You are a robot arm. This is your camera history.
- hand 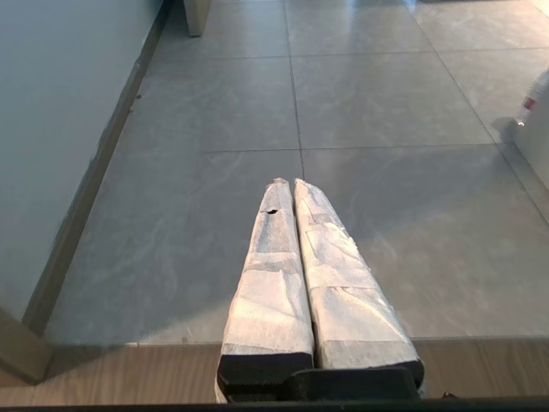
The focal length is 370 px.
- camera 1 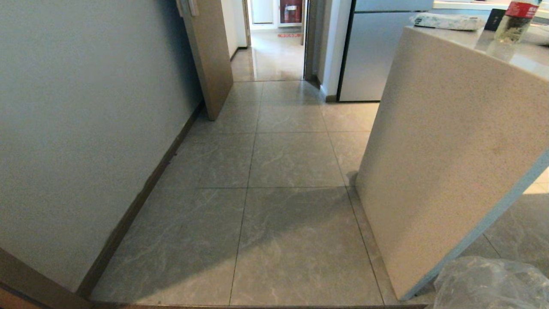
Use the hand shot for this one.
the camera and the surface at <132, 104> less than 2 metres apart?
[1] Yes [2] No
[1] Yes
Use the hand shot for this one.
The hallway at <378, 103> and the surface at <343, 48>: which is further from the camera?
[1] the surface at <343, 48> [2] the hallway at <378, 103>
[1] the surface at <343, 48>
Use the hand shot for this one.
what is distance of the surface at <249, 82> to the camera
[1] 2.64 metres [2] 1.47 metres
[2] 1.47 metres
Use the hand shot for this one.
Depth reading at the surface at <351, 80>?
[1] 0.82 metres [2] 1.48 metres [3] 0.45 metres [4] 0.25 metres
[2] 1.48 metres
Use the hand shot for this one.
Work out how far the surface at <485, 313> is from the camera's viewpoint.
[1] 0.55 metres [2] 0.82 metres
[2] 0.82 metres
